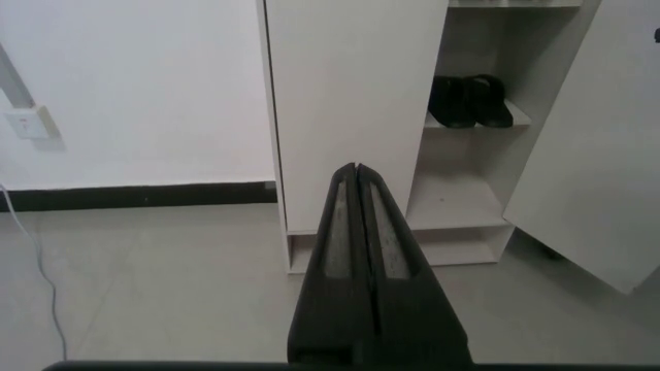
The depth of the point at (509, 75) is 0.70 meters.
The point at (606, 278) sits 0.59 meters from the camera.
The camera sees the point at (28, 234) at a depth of 0.86 meters.
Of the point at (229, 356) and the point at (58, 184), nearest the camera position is the point at (229, 356).
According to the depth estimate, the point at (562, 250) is 0.64 meters from the camera.
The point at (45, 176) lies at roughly 0.85 meters from the camera.
